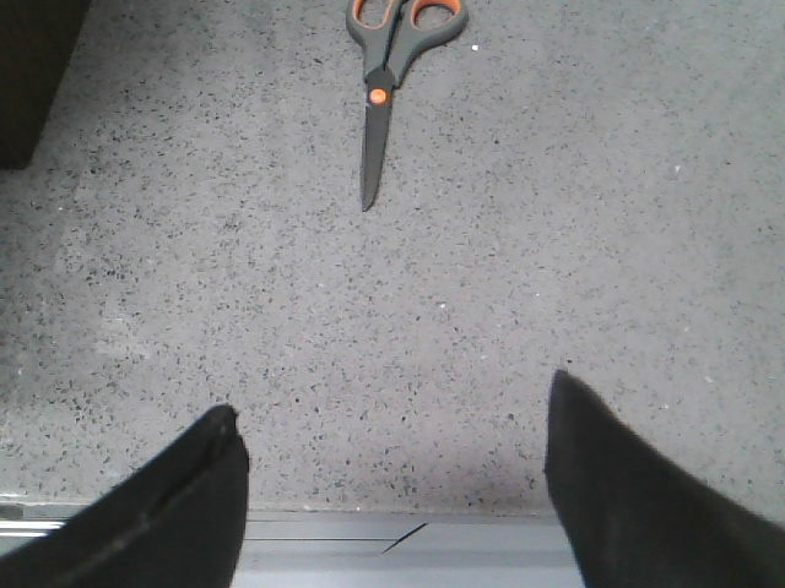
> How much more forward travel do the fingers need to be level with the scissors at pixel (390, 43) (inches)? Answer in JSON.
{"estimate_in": 12.8}
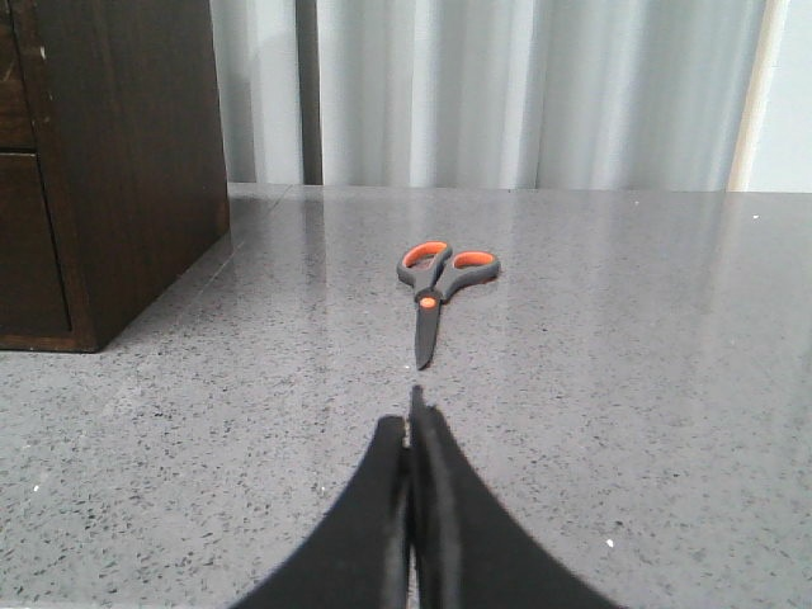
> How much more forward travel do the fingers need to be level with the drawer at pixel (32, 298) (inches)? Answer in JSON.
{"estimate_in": 8.5}
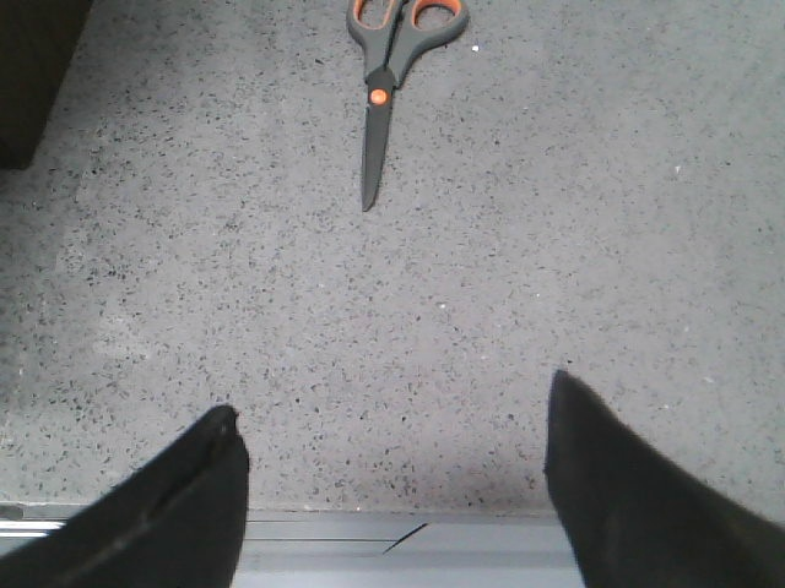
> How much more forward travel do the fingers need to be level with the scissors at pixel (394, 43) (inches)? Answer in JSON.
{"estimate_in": 12.9}
